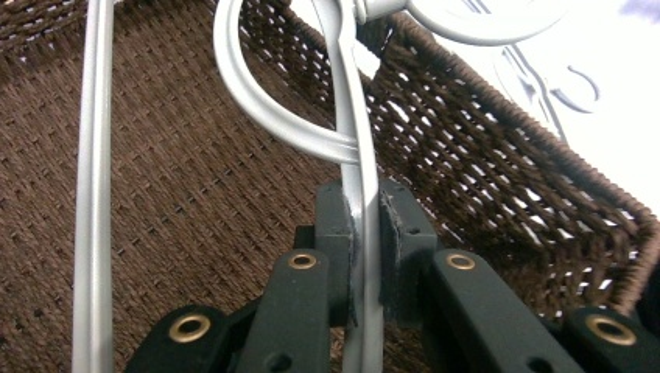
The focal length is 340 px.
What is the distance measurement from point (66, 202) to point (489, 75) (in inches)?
14.72

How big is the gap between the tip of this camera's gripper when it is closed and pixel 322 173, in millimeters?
143

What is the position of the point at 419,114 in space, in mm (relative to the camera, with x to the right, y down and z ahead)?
(53, -43, 200)

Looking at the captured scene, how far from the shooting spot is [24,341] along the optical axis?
0.629ft

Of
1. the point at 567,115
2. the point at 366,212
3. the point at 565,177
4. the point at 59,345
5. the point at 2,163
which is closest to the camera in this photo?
the point at 366,212

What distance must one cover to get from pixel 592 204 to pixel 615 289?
0.124 ft

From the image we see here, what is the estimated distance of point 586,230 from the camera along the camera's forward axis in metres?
0.164

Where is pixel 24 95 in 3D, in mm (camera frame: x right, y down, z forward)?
(-225, -67, 247)

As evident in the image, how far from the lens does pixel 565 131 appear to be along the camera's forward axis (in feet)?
1.052

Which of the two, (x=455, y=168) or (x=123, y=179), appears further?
(x=123, y=179)

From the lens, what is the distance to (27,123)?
0.239m

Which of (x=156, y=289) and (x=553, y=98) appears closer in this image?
(x=156, y=289)

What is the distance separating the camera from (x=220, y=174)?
0.799ft

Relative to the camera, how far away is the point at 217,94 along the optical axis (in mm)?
268

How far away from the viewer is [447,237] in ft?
0.799

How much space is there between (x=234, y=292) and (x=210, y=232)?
43 millimetres

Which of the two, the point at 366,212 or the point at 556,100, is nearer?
the point at 366,212

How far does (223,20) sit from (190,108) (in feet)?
0.529

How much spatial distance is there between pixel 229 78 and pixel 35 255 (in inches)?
7.77

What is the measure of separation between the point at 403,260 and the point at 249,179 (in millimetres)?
186

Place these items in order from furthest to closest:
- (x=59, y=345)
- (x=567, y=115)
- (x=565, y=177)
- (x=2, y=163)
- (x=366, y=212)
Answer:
(x=567, y=115) → (x=2, y=163) → (x=59, y=345) → (x=565, y=177) → (x=366, y=212)

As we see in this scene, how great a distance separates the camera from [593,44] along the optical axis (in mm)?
378

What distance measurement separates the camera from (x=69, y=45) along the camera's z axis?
26.8 centimetres

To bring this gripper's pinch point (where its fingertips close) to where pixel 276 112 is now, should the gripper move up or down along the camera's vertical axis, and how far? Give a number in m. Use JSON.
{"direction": "up", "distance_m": 0.030}

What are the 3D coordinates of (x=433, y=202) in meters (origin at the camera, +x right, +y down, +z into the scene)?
(0.074, 0.012, 0.243)

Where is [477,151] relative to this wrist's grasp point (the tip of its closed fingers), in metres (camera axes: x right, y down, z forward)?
(0.071, -0.027, 0.072)

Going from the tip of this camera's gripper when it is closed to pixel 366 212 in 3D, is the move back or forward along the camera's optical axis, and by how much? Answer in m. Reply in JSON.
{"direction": "back", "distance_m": 0.019}
